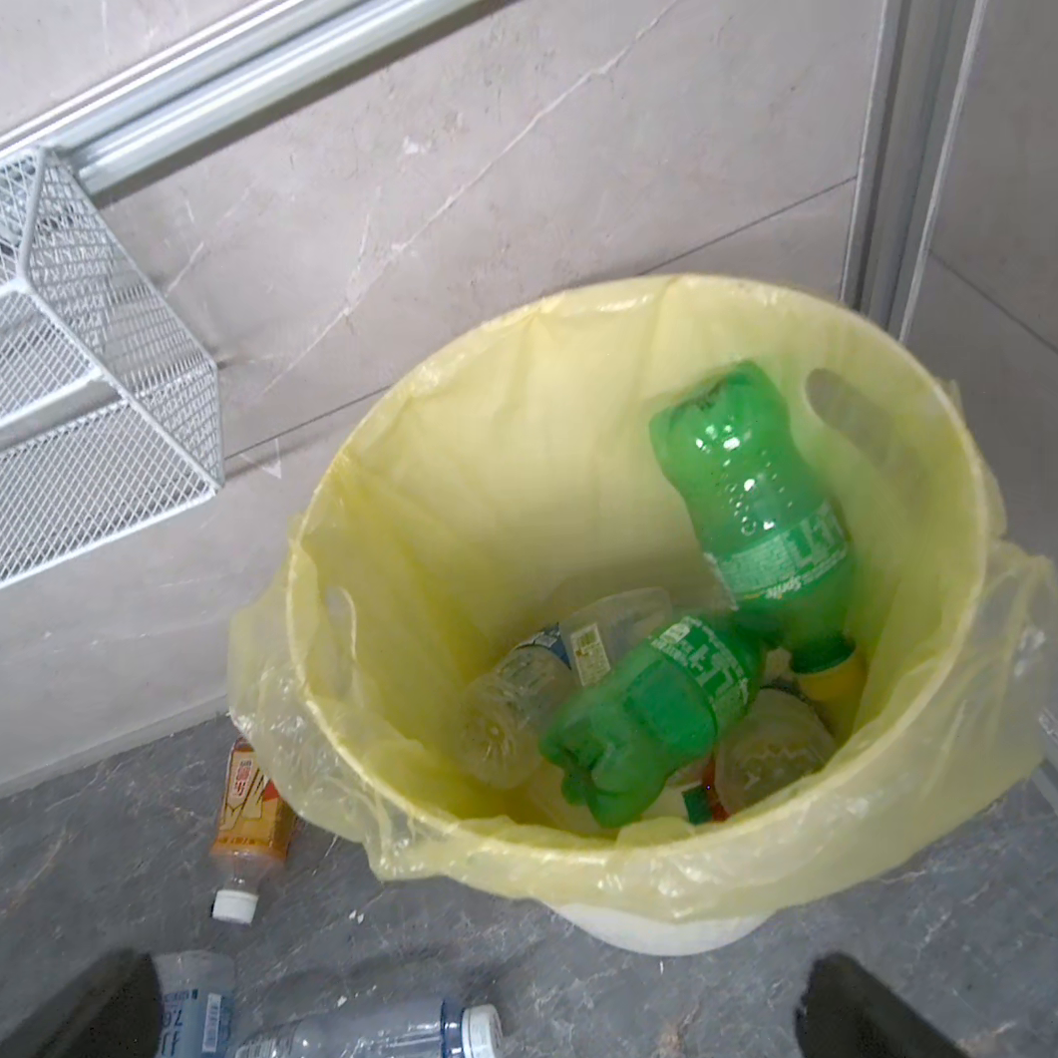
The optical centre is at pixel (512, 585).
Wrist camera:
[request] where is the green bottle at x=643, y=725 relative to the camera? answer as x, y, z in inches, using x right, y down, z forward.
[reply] (3.2, 2.3, 13.0)
